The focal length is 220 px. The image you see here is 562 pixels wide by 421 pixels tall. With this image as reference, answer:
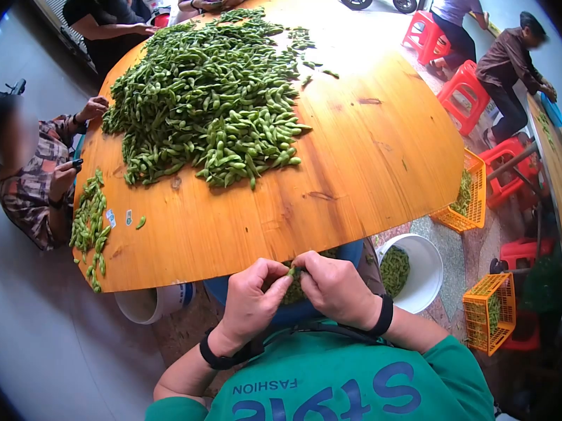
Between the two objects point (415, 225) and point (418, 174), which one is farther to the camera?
point (415, 225)

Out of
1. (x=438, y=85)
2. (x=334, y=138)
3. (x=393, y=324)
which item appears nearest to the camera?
(x=393, y=324)

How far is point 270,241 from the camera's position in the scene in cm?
34.4

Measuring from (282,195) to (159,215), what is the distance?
24.4 cm

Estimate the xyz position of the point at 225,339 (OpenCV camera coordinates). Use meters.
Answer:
(-0.073, 0.172, 0.244)

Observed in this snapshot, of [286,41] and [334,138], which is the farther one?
[286,41]

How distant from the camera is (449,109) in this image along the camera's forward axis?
1.15 meters

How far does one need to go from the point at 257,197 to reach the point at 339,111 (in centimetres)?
24.0

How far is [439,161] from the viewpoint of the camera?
0.35 meters

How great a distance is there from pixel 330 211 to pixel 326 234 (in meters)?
0.04

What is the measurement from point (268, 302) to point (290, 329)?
0.17m

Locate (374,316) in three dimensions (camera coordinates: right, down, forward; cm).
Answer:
(12.4, 14.1, 24.2)

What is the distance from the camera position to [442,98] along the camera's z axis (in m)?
1.16

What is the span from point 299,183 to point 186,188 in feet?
0.70

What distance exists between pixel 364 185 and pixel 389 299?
7.51 inches

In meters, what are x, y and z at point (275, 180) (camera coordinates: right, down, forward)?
(-0.010, -0.051, 0.369)

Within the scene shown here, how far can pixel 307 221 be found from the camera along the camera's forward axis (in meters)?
0.35

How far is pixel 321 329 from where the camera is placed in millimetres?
352

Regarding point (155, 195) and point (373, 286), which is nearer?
point (155, 195)

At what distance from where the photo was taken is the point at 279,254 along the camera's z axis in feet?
1.11

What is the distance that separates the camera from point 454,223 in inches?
40.54

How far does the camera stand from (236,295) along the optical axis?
0.25m

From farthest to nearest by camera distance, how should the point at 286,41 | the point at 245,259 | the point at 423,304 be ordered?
1. the point at 423,304
2. the point at 286,41
3. the point at 245,259
